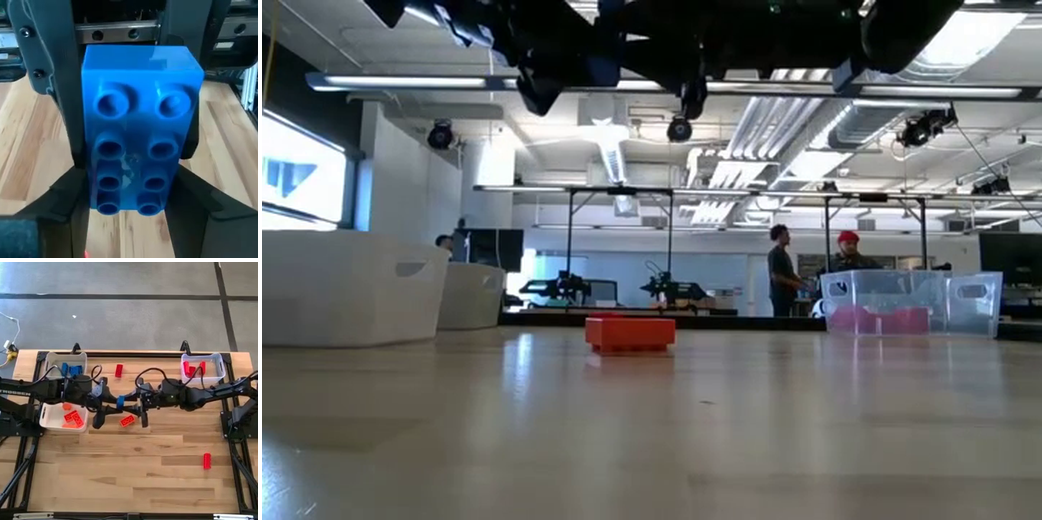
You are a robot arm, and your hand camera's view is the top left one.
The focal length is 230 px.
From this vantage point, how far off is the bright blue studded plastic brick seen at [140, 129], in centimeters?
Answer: I'd say 7.5 centimeters.
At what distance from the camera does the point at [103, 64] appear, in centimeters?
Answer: That's 6.6 centimeters.
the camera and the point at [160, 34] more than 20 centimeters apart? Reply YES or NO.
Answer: NO.
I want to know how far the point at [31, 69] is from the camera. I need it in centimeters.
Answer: It's 10.4 centimeters away.
